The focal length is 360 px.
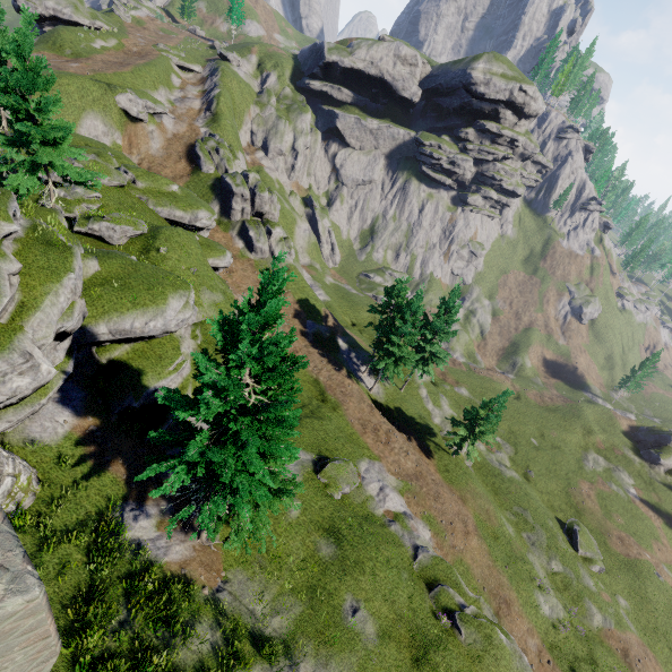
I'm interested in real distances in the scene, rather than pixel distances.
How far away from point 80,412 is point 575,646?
37603mm

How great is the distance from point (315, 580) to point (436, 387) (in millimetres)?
40196

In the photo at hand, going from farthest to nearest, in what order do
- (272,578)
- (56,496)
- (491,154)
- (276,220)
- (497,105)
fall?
(491,154), (497,105), (276,220), (272,578), (56,496)

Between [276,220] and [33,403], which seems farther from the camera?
[276,220]

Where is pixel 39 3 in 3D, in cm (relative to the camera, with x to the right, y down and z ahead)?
(-4687, -5240, 5637)

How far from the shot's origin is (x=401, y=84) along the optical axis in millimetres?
68635

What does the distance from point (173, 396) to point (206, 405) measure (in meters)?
1.64

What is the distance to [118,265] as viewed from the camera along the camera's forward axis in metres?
19.9

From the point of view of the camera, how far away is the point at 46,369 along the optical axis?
13453mm

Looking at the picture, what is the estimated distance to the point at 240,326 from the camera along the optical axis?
10.3 metres

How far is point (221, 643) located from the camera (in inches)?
533

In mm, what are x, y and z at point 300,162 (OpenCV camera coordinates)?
(-6601, -32114, 66757)

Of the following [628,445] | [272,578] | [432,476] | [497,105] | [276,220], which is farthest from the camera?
[497,105]

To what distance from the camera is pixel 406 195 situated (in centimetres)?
7591

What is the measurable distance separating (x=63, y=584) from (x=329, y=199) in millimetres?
72846

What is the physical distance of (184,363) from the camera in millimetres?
20958

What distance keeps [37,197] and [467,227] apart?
239 ft

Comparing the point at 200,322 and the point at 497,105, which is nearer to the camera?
the point at 200,322

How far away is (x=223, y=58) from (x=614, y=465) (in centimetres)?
9642

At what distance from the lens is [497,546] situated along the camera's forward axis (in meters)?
31.6

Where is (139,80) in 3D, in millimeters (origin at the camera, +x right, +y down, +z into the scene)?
(-27879, -36228, 50941)

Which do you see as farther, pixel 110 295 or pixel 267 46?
pixel 267 46

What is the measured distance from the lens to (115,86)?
45.1 metres
